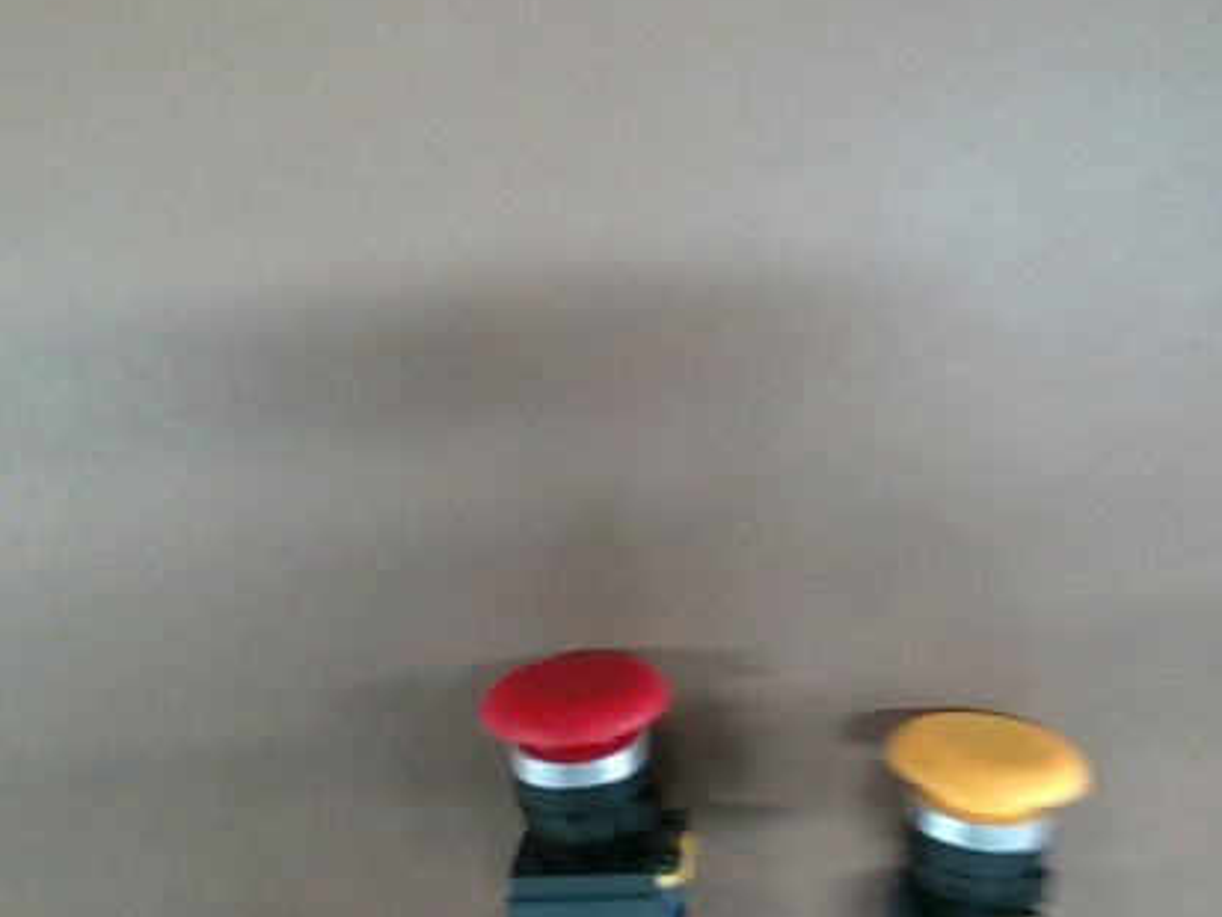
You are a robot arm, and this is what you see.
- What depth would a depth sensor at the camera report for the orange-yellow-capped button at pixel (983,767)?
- 228 millimetres.
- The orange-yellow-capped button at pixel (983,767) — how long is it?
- 39 millimetres.
